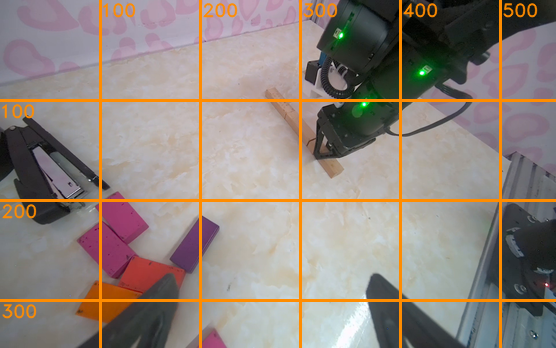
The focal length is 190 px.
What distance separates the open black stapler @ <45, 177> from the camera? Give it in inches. 9.5 in
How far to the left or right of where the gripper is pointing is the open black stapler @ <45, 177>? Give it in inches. left 11.0 in
